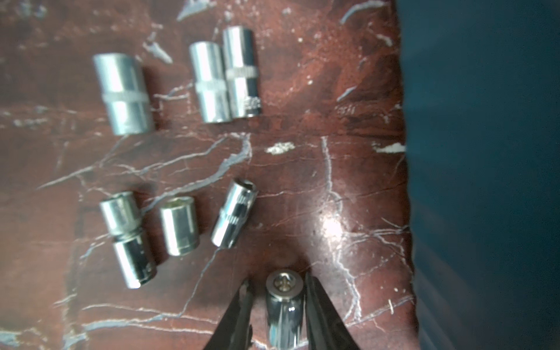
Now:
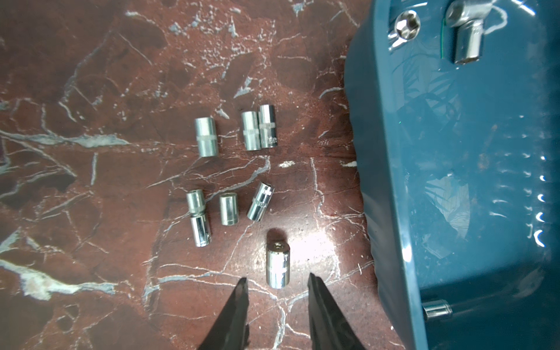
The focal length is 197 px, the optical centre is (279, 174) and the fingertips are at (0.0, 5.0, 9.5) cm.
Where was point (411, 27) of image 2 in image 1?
out of view
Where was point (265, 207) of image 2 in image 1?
[242, 221]
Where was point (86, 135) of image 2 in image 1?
out of view
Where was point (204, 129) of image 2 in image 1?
[113, 78]
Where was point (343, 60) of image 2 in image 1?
out of view
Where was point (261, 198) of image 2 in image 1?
[234, 209]
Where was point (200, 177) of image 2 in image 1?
[129, 171]
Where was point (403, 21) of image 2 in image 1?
out of view
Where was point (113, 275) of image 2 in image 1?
[9, 321]
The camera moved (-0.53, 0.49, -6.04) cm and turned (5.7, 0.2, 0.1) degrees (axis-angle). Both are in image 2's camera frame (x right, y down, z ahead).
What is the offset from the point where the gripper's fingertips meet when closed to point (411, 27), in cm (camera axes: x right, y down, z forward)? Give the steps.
Same point in image 1: out of view, so can't triangulate
Depth ~ 11.5 cm
Right of the camera ~ 7.7 cm
Down from the camera ~ -8.1 cm
Offset = (right, down, depth) - fingertips = (7.7, -8.1, 11.5) - (0.0, 5.0, 9.5) = (7.7, -13.1, 2.0) cm
Would closing now pinch that exact spot? no
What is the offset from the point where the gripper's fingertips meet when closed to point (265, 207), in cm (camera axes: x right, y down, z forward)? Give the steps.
Same point in image 1: (242, 221)
Lens distortion: small
Corrected for the turn = (242, 221) rotated by (-5.7, -0.2, -0.1) degrees = (240, 242)
Shift in y = 242 - 207 = 35 px
Pixels from centre = 242 - 174 = 68 px
Depth = (focal length * move down - pixels from centre * move ahead) / shift = (197 * 0.49 - 68 * (-6.04)) / 35 = (96.53 - (-410.72)) / 35 = 507.25 / 35 = 14.5 cm
Right of the camera = (x - centre x) * depth / focal length = (265 - 279) * 14.5 / 197 = -1.0 cm
Down from the camera = (y - centre y) * depth / focal length = (207 - 174) * 14.5 / 197 = 2.4 cm
Offset = (right, down, depth) - fingertips = (-1.0, 2.4, 14.5) - (0.0, 5.0, 9.5) = (-1.0, -2.6, 5.0) cm
Would closing now pinch that exact spot? no
